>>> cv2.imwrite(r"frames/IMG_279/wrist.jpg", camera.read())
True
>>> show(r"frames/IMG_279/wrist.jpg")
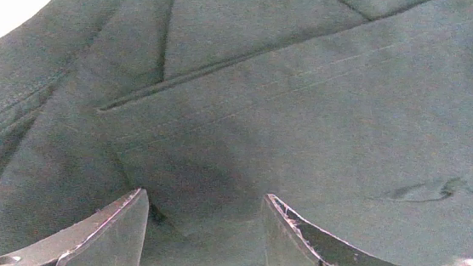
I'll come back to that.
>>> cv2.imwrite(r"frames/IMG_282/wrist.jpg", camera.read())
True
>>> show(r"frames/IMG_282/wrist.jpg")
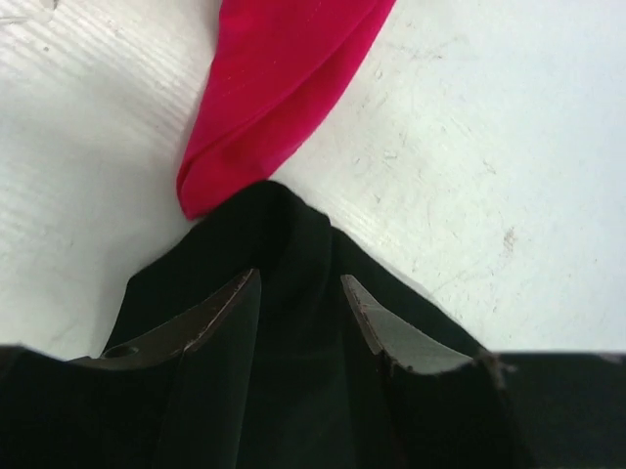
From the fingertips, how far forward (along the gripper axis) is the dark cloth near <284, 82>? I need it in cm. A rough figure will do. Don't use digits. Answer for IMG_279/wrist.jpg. five centimetres
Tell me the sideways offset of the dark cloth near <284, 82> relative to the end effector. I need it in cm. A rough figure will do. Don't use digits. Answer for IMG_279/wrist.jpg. four centimetres to the right
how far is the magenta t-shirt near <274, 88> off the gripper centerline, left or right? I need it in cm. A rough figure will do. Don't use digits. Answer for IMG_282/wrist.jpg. one centimetre to the left
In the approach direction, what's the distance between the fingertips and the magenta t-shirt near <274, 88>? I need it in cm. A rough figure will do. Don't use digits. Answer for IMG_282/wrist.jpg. five centimetres
